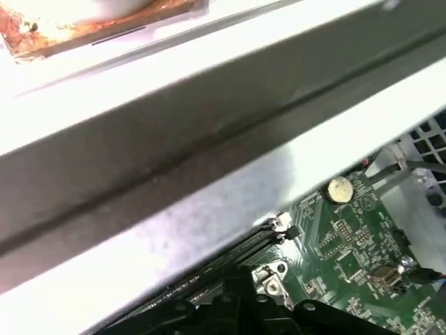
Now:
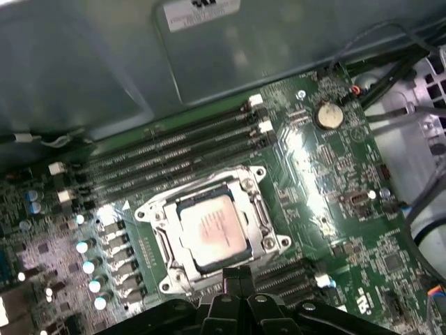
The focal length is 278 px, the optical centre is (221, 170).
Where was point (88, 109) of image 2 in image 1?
hidden
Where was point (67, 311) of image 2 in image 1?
out of view
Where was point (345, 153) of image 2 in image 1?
[361, 225]
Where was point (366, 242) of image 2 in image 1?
[404, 320]
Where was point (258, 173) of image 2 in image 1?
[280, 269]
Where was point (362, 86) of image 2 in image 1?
hidden
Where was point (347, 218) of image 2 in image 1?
[379, 298]
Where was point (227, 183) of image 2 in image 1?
hidden
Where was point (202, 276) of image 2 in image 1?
out of view
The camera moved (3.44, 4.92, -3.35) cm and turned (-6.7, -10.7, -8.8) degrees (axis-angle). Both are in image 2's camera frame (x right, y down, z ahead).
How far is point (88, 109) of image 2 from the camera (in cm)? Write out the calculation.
Same point in image 1: hidden, so can't triangulate
Depth ≈ 16.0 cm
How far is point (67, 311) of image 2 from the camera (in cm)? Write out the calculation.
Same point in image 1: out of view, so can't triangulate
Depth ≈ 19.7 cm
